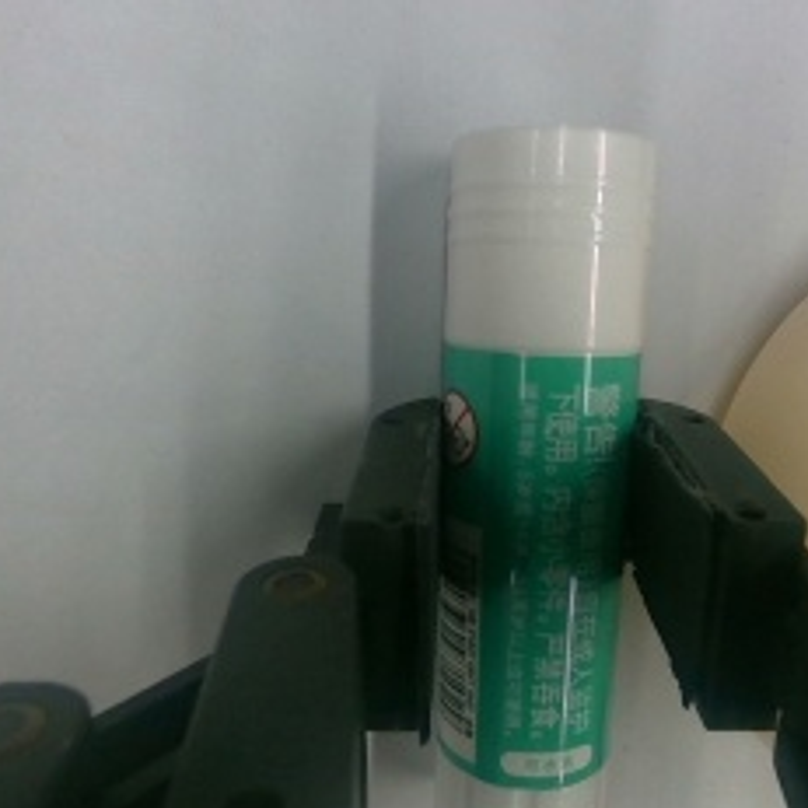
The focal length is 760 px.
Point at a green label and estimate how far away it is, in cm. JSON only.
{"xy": [536, 410], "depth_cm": 8.2}
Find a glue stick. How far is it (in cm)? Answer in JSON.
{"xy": [554, 183], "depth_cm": 7.8}
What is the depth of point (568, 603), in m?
0.087
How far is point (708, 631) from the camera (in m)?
0.074
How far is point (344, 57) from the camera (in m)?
0.096
